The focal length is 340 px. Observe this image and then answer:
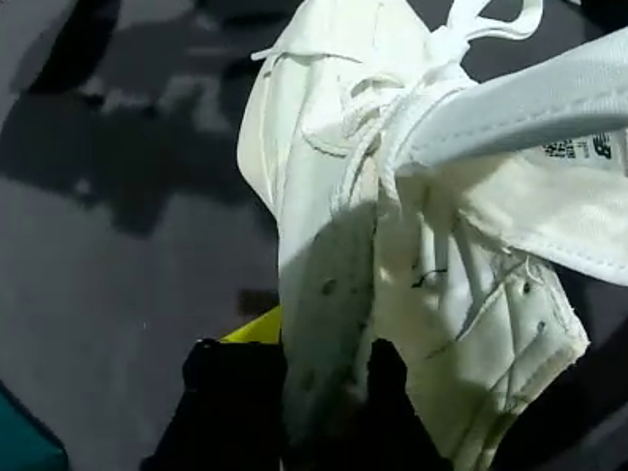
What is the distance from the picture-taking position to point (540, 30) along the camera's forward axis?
0.23 metres

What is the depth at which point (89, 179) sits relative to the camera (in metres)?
0.26

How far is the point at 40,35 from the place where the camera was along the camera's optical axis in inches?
11.87

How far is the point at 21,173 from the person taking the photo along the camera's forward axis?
0.27m

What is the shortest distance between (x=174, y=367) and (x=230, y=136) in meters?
0.18

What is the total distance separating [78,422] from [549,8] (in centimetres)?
64.2

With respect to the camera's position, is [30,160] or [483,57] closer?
[483,57]

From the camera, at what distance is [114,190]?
25.1 centimetres

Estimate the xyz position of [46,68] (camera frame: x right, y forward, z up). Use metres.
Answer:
(-0.347, 0.287, 0.199)

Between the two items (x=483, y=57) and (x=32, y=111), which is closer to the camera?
(x=483, y=57)

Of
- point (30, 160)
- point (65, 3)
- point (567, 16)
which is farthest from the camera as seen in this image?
point (65, 3)

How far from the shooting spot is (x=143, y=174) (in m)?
0.25

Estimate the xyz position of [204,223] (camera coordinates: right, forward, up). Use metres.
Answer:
(-0.080, 0.238, 0.007)

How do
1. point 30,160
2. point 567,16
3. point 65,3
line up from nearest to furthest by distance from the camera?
point 567,16
point 30,160
point 65,3

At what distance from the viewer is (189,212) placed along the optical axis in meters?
0.24

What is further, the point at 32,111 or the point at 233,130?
the point at 32,111

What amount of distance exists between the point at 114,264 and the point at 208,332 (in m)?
0.10

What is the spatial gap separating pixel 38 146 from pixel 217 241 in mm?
258

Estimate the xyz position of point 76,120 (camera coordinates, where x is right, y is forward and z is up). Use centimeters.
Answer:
(-24.5, 26.7, 10.9)

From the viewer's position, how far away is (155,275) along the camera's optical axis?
0.24 meters

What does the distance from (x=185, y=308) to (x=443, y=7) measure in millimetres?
340

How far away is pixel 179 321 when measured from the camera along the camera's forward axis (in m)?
0.23

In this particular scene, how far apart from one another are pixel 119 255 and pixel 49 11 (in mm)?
440
